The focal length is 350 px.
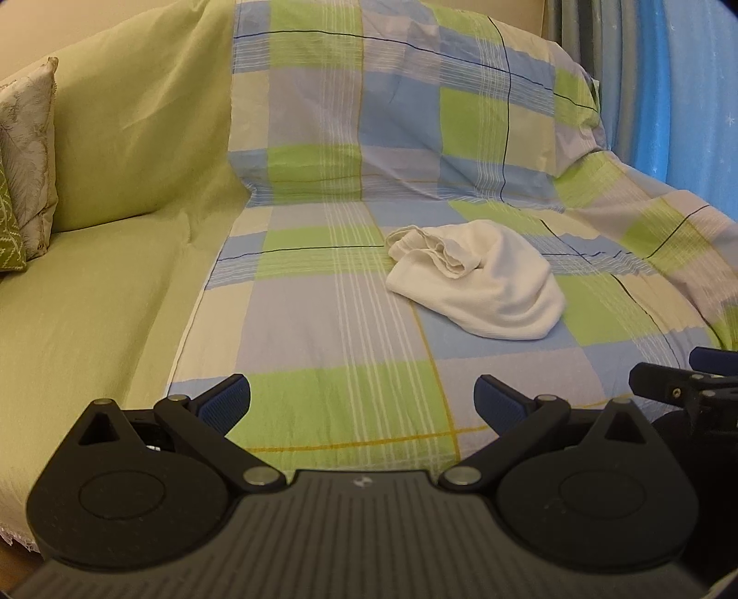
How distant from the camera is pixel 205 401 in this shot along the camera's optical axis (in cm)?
9.9

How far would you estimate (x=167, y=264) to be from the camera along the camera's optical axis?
46.1 cm

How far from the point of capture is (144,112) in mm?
479

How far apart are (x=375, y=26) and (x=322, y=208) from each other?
367mm

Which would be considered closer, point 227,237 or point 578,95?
point 227,237

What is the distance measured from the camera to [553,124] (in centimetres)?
65.1

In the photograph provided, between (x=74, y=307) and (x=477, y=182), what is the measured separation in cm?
76.4

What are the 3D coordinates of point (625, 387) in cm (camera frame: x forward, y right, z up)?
(26.5, 26.7, -9.5)

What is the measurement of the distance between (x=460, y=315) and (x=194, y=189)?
56.7cm

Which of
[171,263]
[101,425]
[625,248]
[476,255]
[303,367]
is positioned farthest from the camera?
[625,248]

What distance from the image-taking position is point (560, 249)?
0.51 metres

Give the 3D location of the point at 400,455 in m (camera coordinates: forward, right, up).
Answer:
(0.220, 0.025, -0.112)

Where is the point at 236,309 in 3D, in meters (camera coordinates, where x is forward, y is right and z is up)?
(0.339, -0.131, -0.016)

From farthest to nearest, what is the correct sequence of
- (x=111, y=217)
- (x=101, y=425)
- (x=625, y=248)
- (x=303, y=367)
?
(x=111, y=217), (x=625, y=248), (x=303, y=367), (x=101, y=425)

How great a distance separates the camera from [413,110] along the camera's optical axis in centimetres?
57.3

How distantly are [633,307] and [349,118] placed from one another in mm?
551

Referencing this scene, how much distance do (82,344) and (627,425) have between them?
44.9cm

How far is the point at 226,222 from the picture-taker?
557 millimetres

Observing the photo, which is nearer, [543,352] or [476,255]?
[543,352]

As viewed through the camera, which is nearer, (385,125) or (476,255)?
(476,255)

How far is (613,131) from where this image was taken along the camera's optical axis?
641 millimetres

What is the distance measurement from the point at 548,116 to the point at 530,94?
0.07 metres

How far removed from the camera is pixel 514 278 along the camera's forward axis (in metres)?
0.34
